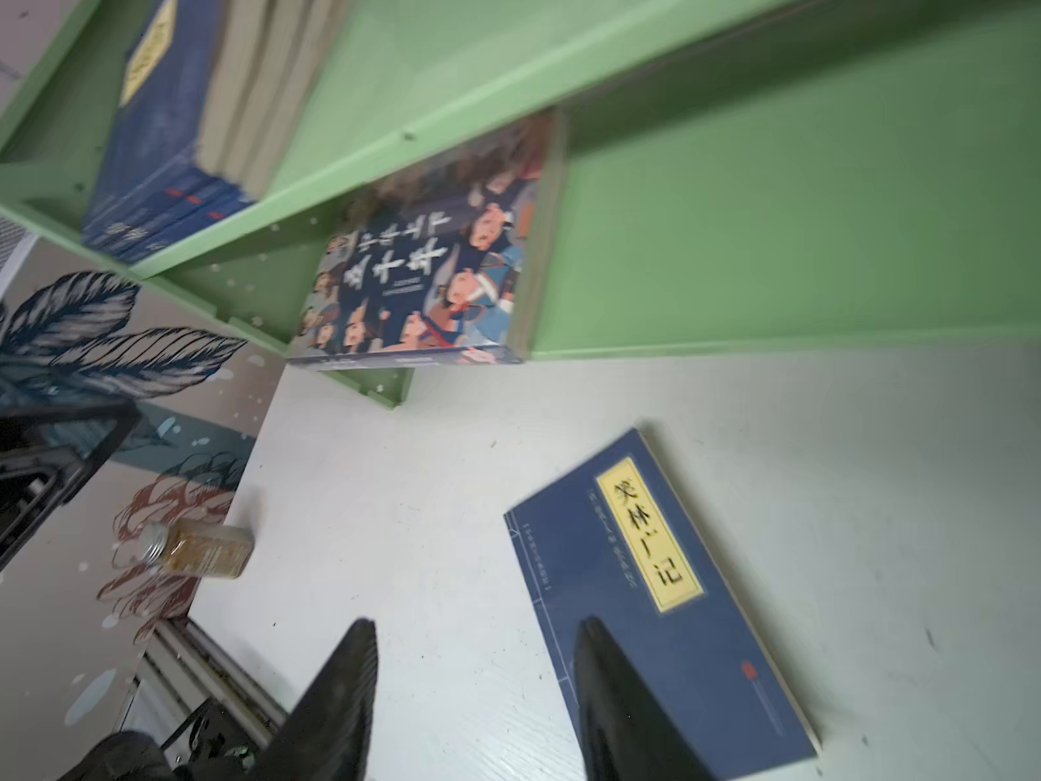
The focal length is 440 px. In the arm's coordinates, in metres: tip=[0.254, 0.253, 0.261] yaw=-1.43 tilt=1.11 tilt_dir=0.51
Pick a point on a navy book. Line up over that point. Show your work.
Navy book: pixel (615, 560)
Spot straight below the gripper: (700, 646)
Error right in the picture ≈ -0.043 m
Error up in the picture ≈ 0.050 m
Picture right, in the arm's axes = (cos(yaw), sin(yaw)) = (cos(-1.43), sin(-1.43)) = (0.140, -0.990)
Picture up, in the arm's axes = (-sin(yaw), cos(yaw)) = (0.990, 0.140)
Move = error right × picture right + error up × picture up = -0.043 × (0.140, -0.990) + 0.050 × (0.990, 0.140) = (0.043, 0.050) m
Goal = tip + move = (0.254, 0.253) + (0.043, 0.050) = (0.297, 0.303) m
Length of the move = √(0.043² + 0.050²) = 0.066 m
Lined up before moving (within 0.02 m)? 0.066 ≥ 0.02, so no
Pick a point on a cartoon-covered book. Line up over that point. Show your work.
Cartoon-covered book: pixel (432, 271)
Spot straight below the gripper: (700, 646)
Error right in the picture ≈ -0.096 m
Error up in the picture ≈ 0.216 m
Picture right, in the arm's axes = (cos(yaw), sin(yaw)) = (cos(-1.43), sin(-1.43)) = (0.140, -0.990)
Picture up, in the arm's axes = (-sin(yaw), cos(yaw)) = (0.990, 0.140)
Move = error right × picture right + error up × picture up = -0.096 × (0.140, -0.990) + 0.216 × (0.990, 0.140) = (0.200, 0.125) m
Goal = tip + move = (0.254, 0.253) + (0.200, 0.125) = (0.454, 0.378) m
Length of the move = √(0.200² + 0.125²) = 0.236 m
Lined up before moving (within 0.02 m)? 0.236 ≥ 0.02, so no
